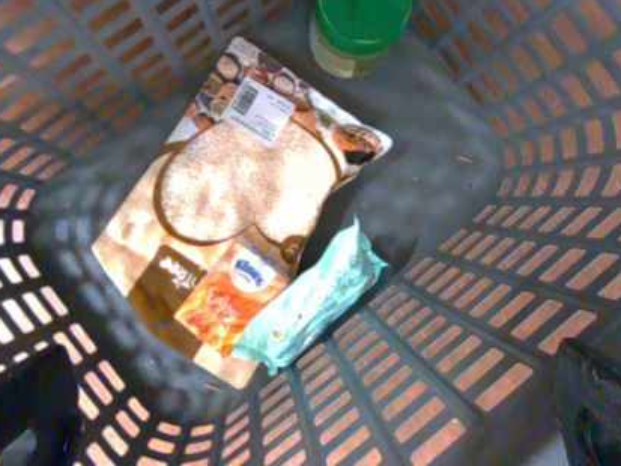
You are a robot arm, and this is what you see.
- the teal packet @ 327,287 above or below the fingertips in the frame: Above.
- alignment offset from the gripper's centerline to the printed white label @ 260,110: 5 centimetres left, then 4 centimetres down.
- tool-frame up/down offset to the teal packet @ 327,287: 14 centimetres down.
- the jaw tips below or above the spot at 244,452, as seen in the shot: Above.
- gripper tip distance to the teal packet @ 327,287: 25 centimetres.
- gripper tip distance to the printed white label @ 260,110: 32 centimetres.
